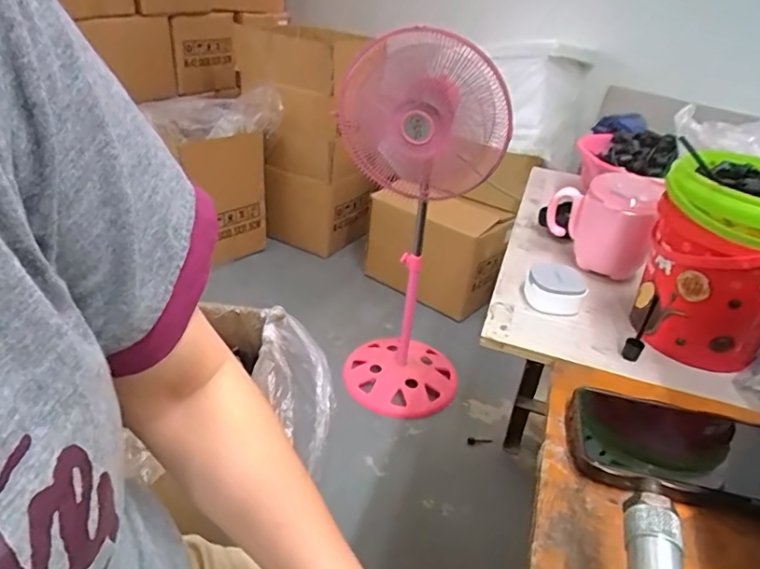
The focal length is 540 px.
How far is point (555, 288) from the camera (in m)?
0.505
